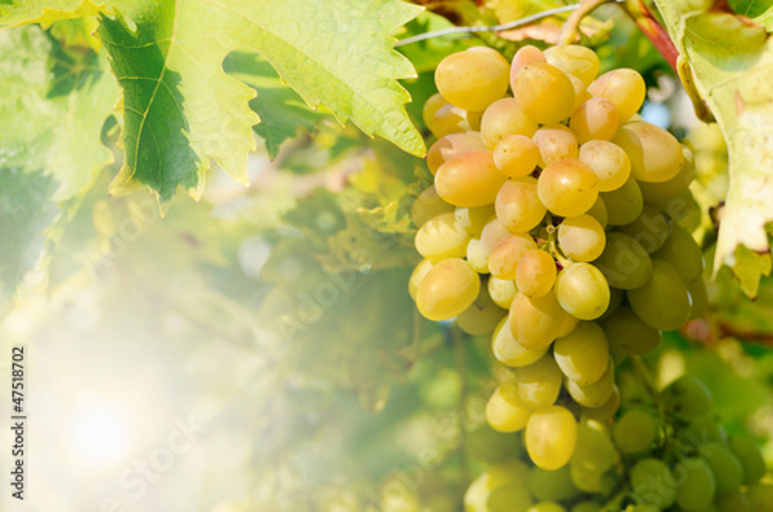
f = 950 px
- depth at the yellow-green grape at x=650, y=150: 32.8 centimetres.
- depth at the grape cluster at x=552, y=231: 33.1 centimetres.
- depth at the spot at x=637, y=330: 34.7 centimetres.
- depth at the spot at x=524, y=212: 32.3 centimetres.
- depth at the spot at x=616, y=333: 35.0 centimetres.
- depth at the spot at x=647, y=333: 34.8 centimetres.
